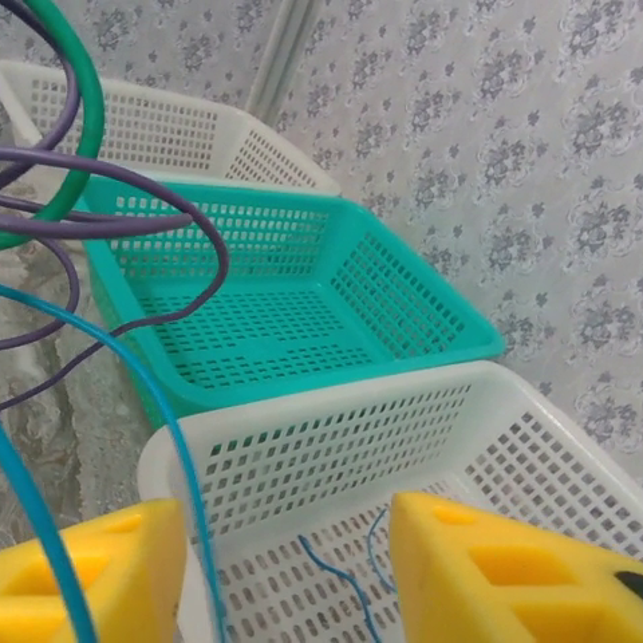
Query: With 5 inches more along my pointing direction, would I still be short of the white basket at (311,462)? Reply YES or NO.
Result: YES
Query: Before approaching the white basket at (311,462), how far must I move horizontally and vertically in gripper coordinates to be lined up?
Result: Right: 0.8 inches, down: 6.3 inches
